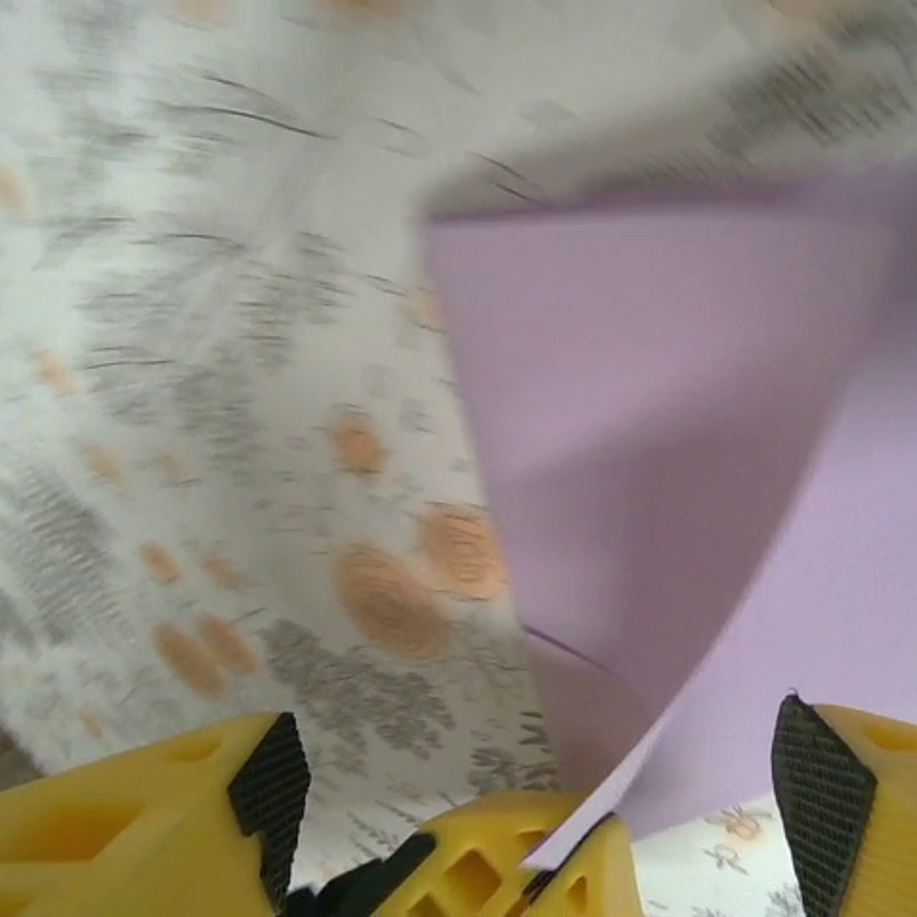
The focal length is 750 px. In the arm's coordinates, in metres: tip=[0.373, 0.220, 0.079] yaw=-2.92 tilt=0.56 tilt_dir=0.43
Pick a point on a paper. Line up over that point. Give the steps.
Paper: at (719, 421)
Spot straight below the gripper: (717, 488)
Offset right in the image ≈ -0.001 m
Offset up in the image ≈ 0.014 m
Image right, in the arm's axes = (cos(yaw), sin(yaw)) = (cos(-2.92), sin(-2.92)) = (-0.976, -0.220)
Image up, in the arm's axes = (-sin(yaw), cos(yaw)) = (0.220, -0.976)
Move = offset right · image right + offset up · image up = -0.001 · (-0.976, -0.220) + 0.014 · (0.220, -0.976) = (0.004, -0.013) m
Goal = tip + move = (0.373, 0.220) + (0.004, -0.013) = (0.377, 0.207) m
Length of the move = √(0.004² + (-0.013)²) = 0.014 m
Lined up already (within 0.02 m)? 0.014 < 0.02, so yes
